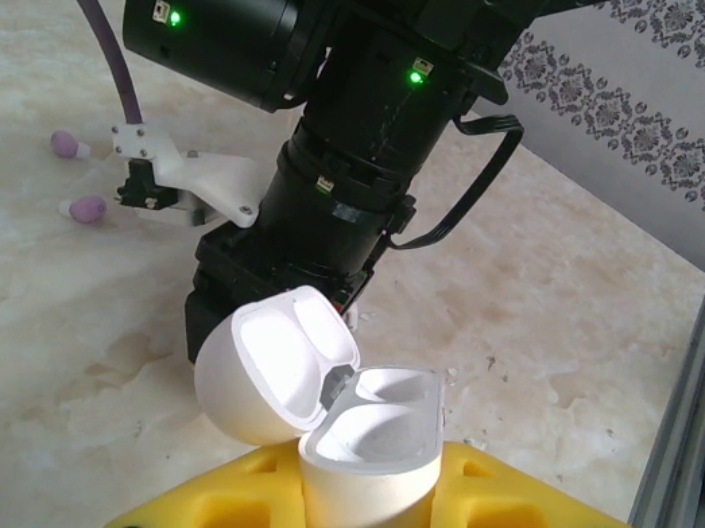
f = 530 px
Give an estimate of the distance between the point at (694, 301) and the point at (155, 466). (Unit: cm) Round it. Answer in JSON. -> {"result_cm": 57}
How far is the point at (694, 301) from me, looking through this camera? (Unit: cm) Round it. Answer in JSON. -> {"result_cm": 56}
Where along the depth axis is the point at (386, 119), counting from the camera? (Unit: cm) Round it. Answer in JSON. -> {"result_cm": 20}
